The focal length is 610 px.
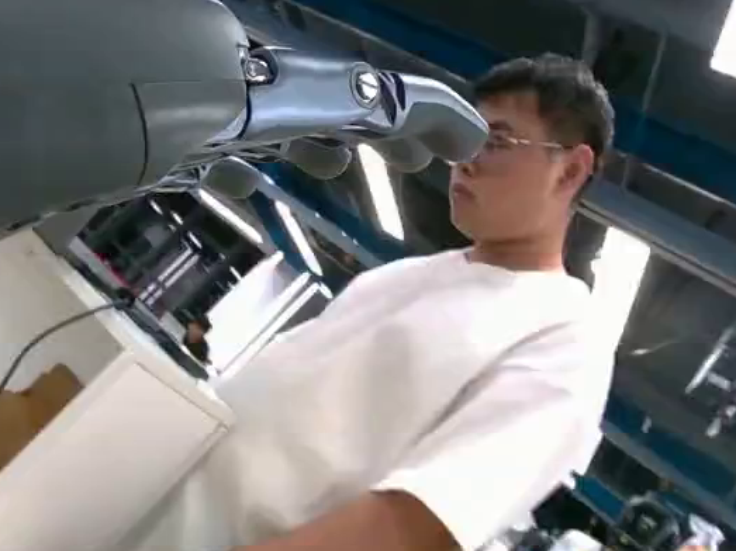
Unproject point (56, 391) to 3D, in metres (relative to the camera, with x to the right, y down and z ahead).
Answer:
(-0.392, 0.146, 0.734)

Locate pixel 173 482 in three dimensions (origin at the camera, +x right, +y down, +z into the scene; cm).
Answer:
(-22.0, 23.5, 66.6)

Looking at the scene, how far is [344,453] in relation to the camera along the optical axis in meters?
0.64

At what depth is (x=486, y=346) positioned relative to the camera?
66.7 centimetres

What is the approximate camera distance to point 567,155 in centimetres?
71.8

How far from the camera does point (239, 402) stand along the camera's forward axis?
2.329 ft

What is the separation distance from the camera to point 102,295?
580mm

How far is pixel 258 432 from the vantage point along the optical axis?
2.216 ft

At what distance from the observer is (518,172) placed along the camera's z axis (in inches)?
28.49

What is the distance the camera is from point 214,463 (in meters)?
0.67

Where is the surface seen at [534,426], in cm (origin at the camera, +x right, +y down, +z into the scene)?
(16.1, 14.8, 60.3)

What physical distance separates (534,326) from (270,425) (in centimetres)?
31.1

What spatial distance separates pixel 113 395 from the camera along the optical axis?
52.9 cm
